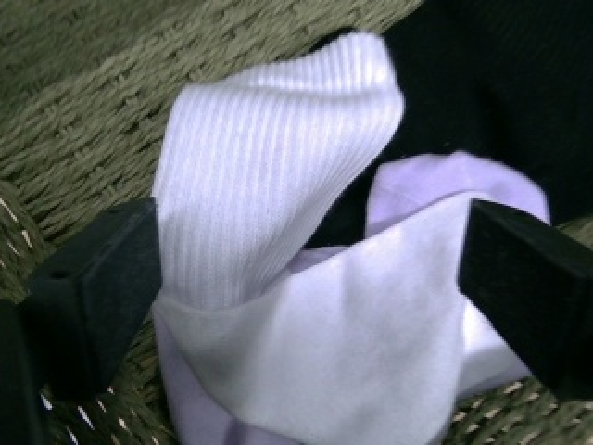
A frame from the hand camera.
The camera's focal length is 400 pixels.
Work out how far pixel 134,373 is from the camera's viewpoint. Answer in cm. No need to be exact. Digits only. 15
Order pixel 267,408 and pixel 503,26 by distance to the camera: which is closest? pixel 267,408
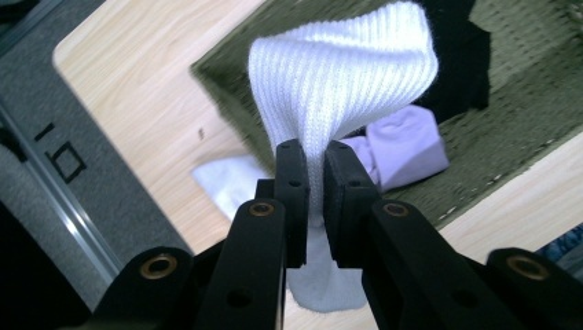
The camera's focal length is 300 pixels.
Work out how far pixel 490,69 is from the camera's viewpoint. Answer in cm. No need to be exact. Digits only. 36
Order pixel 492,244 and pixel 33,267 by distance to the camera: which is closest? pixel 492,244
